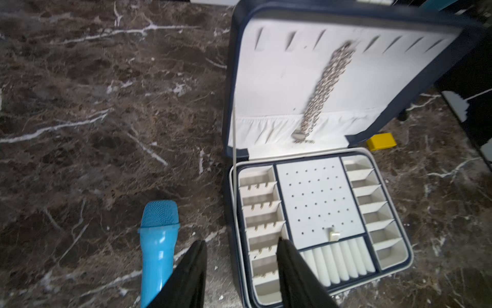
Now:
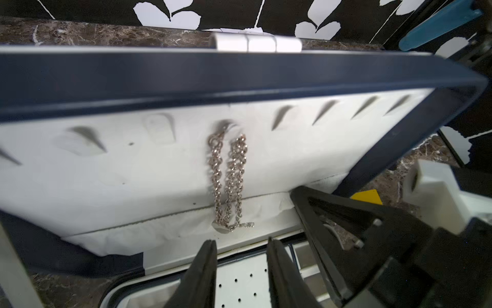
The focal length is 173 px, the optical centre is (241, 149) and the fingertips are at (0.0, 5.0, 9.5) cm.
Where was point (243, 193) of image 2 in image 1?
[323, 107]
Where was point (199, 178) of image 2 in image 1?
[310, 86]
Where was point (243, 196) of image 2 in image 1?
[322, 110]
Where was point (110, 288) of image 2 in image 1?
[235, 163]
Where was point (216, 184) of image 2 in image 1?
[315, 94]
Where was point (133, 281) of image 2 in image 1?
[246, 162]
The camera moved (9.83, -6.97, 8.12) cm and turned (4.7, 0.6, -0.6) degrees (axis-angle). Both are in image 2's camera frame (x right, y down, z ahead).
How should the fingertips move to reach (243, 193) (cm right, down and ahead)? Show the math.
In image 1: (323, 107)
Lens distortion: small
With the camera's turn undone = (323, 107) rotated by (-4.7, -0.6, 0.6) degrees = (320, 123)
Shift in x = 320 − 243 = 77 px
Pixels from centre = 320 − 241 = 79 px
Depth = (focal length × move right − pixels from centre × move ahead) ÷ shift = (173 × 9.83 − 79 × 8.12) ÷ 77 = (1700.59 − 641.48) ÷ 77 = 1059.11 ÷ 77 = 13.8 cm
Right of the camera ≈ 0.2 cm
Down from the camera ≈ 3.3 cm
Offset = (right, down, depth) − fingertips = (0.2, 3.3, 13.8) − (0.0, 5.0, 9.5) = (0.2, -1.7, 4.3) cm
Is that point where the fingertips would close? no
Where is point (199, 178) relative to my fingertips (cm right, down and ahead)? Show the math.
In image 1: (310, 86)
Lens distortion: small
With the camera's turn undone = (310, 86) rotated by (-4.7, -0.6, 0.6) degrees = (307, 103)
Shift in x = 307 − 199 = 108 px
Pixels from centre = 307 − 241 = 66 px
Depth = (focal length × move right − pixels from centre × move ahead) ÷ shift = (173 × 9.83 − 66 × 8.12) ÷ 108 = (1700.59 − 535.92) ÷ 108 = 1164.67 ÷ 108 = 10.8 cm
Right of the camera = (x − centre x) × depth ÷ focal length = (199 − 241) × 10.8 ÷ 173 = -2.6 cm
Down from the camera = (y − centre y) × depth ÷ focal length = (178 − 149) × 10.8 ÷ 173 = 1.8 cm
Offset = (right, down, depth) − fingertips = (-2.6, 1.8, 10.8) − (0.0, 5.0, 9.5) = (-2.6, -3.2, 1.3) cm
Is that point where the fingertips would close? no
